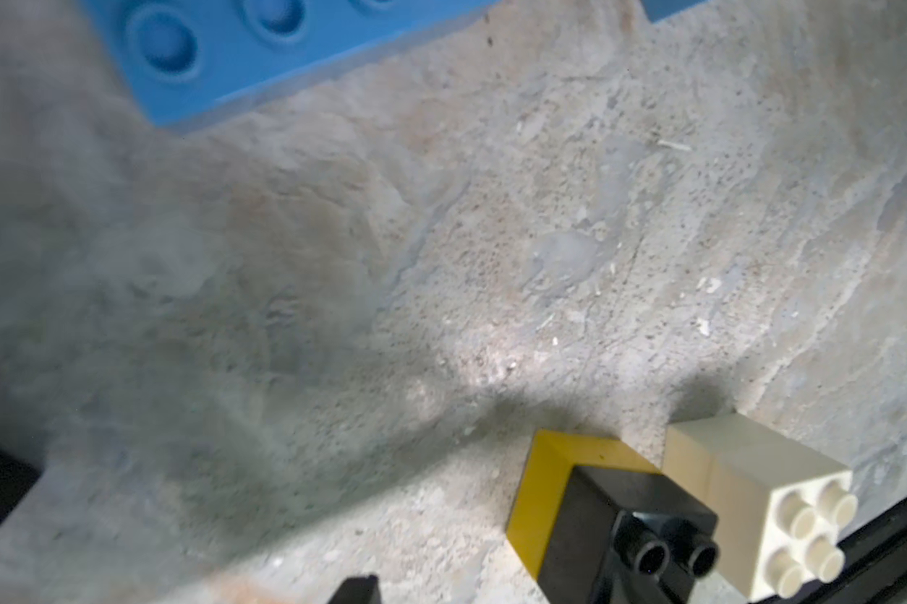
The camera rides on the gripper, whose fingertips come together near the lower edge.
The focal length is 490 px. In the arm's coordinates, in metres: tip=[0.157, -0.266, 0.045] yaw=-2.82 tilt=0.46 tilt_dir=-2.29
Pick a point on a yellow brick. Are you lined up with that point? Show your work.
Yellow brick: at (541, 496)
Spot straight below the gripper: (439, 493)
Gap right in the image: about 0.024 m
Gap up in the image: about -0.001 m
Image right, in the arm's axes = (cos(yaw), sin(yaw)) = (cos(-2.82), sin(-2.82)) = (-0.949, -0.316)
Image up, in the arm's axes = (-sin(yaw), cos(yaw)) = (0.316, -0.949)
Move = gap right * image right + gap up * image up = 0.024 * (-0.949, -0.316) + (-0.001) * (0.316, -0.949) = (-0.023, -0.007) m
Goal = tip + move = (0.157, -0.266) + (-0.023, -0.007) = (0.134, -0.273) m
Length of the move = sqrt((-0.023)^2 + (-0.007)^2) = 0.024 m
Lined up (within 0.02 m)? 0.024 >= 0.02, so no
